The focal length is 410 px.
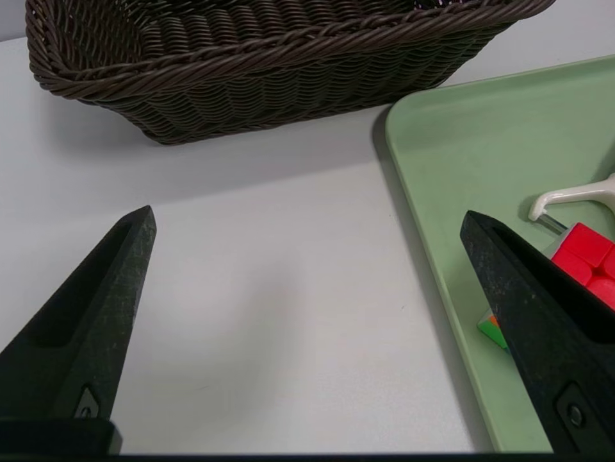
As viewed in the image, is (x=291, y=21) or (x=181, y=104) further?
(x=291, y=21)

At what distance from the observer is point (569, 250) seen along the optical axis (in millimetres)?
205

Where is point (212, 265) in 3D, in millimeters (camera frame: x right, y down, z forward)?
(-63, 23, 267)

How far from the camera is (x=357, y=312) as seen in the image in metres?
0.252

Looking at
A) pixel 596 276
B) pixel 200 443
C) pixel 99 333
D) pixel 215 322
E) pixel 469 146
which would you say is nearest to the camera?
pixel 99 333

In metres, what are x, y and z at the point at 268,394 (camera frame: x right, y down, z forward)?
(-0.022, 0.092, 0.231)

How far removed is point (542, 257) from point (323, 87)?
0.204 metres

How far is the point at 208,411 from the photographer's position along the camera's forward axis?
0.746 feet

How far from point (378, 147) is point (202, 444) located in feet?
0.737

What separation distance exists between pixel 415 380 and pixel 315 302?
0.071 m

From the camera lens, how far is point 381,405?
0.749 ft

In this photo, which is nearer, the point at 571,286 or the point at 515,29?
the point at 571,286

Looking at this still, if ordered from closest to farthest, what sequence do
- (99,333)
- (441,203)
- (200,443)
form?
(99,333)
(200,443)
(441,203)

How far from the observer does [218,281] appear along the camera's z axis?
26.2cm

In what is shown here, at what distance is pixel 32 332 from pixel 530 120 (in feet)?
1.092

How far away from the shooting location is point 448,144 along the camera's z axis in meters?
0.302

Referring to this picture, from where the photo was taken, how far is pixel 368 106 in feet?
1.040

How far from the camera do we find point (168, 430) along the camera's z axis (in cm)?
22.3

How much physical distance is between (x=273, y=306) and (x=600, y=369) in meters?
0.195

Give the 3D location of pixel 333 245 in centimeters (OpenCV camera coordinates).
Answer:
(1.6, 0.9, 27.1)

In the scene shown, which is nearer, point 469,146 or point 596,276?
point 596,276

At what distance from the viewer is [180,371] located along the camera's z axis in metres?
0.237

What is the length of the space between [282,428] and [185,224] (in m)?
0.144
